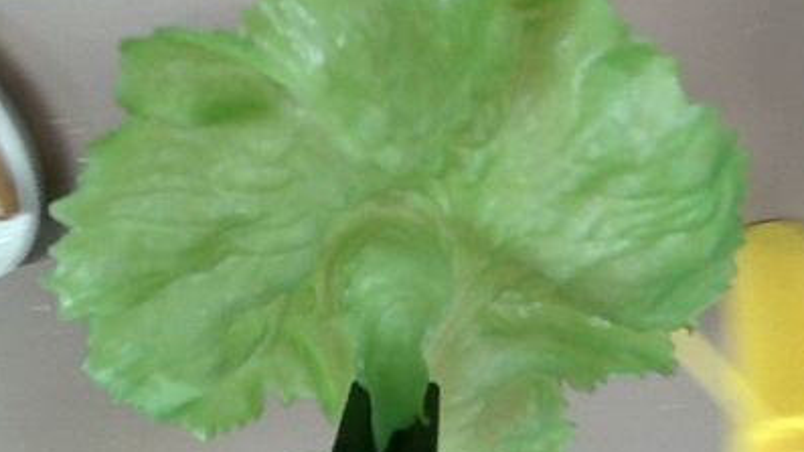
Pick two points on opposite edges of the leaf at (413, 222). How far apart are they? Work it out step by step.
Physical size ≈ 13.2 cm
Opposite edges: (113, 397), (676, 71)
Apparent size = √((676 - 113)² + (397 - 71)²) = 651 px
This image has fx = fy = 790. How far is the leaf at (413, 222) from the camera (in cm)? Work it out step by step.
Distance from the camera = focal length × physical size / apparent size = 790 × 13.2 / 651 = 16.0 cm
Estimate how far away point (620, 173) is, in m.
0.148
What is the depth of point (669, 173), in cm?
14.8
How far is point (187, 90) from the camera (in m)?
0.157
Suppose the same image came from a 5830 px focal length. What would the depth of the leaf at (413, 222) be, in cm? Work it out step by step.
Distance from the camera = focal length × physical size / apparent size = 5830 × 13.2 / 651 = 118.2 cm
